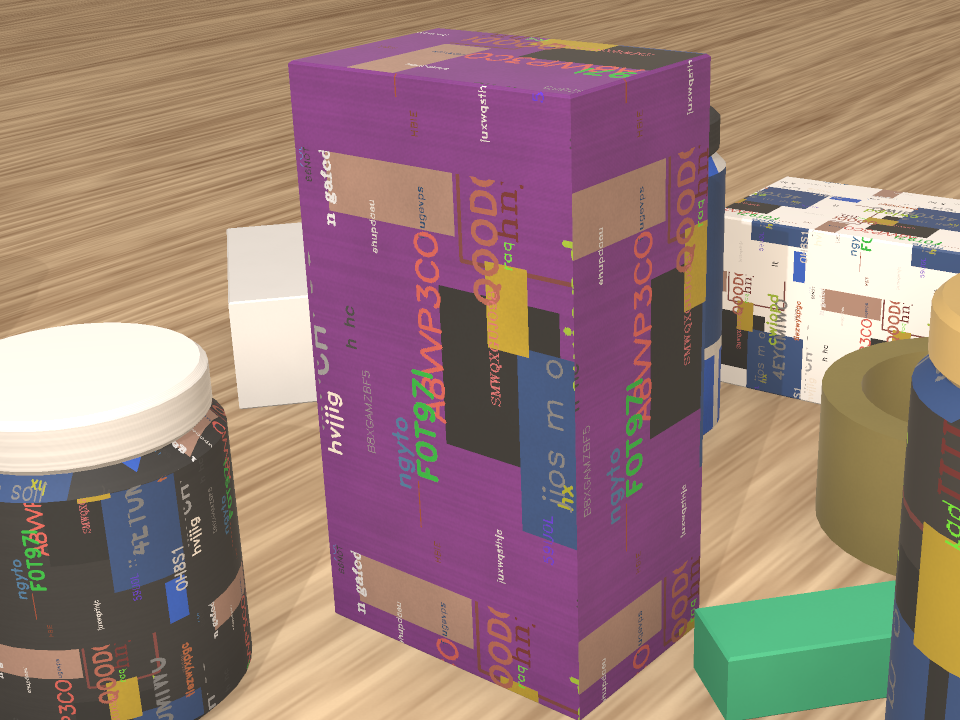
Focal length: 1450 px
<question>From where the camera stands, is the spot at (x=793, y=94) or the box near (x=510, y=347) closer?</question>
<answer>box near (x=510, y=347)</answer>
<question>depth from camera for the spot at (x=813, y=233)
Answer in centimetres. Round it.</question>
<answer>58</answer>
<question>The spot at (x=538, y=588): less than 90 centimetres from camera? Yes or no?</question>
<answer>Yes.</answer>
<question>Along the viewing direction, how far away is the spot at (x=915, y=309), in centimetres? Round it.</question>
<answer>56</answer>
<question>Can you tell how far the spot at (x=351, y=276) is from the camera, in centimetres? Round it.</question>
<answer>41</answer>
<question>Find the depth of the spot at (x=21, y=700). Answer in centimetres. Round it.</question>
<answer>39</answer>
